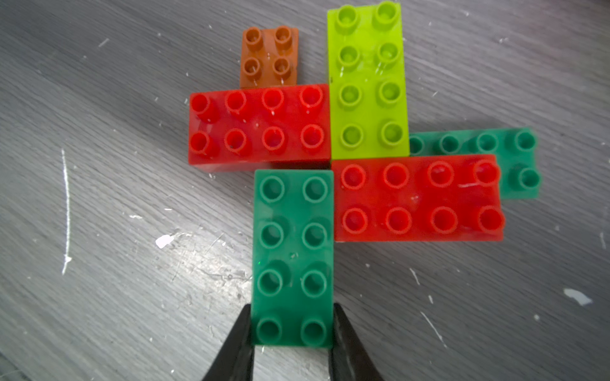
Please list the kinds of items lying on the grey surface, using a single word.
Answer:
Bricks
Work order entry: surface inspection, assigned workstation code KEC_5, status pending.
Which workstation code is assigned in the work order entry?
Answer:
The assigned workstation code is KEC_5.
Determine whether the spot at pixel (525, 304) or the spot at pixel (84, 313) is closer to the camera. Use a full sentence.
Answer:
Out of the spot at pixel (525, 304) and the spot at pixel (84, 313), closest to the camera is the spot at pixel (525, 304).
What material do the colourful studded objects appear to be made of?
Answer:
Moulded plastic
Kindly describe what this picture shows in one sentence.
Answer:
A dark gripper is positioned at a green toy brick beside red, lime green, brown and other green toy bricks on a scratched grey surface.
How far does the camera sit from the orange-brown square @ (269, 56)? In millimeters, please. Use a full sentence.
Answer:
The orange-brown square @ (269, 56) has a depth from the camera of 115 millimetres.
